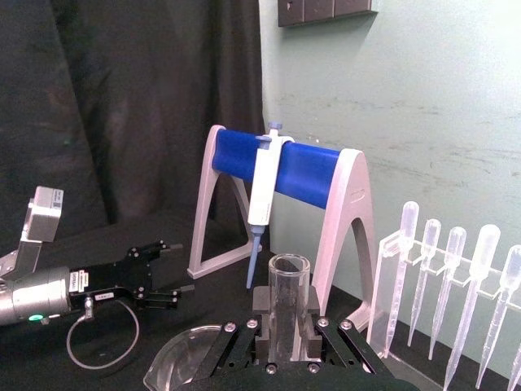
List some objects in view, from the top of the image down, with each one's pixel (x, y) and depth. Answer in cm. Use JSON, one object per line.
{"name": "black curtain", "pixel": [112, 105], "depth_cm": 74.5}
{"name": "plastic transfer pipette", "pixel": [270, 145], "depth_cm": 41.2}
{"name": "plastic transfer pipette", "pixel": [410, 208], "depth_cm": 31.6}
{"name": "white micropipette", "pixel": [432, 228], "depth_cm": 30.7}
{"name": "white micropipette", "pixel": [457, 235], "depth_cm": 28.5}
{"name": "plastic transfer pipette", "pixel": [488, 237], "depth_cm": 26.6}
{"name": "clear acrylic pipette rack", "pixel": [489, 290], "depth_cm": 27.8}
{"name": "clear glass dish", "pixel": [175, 365], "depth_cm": 29.9}

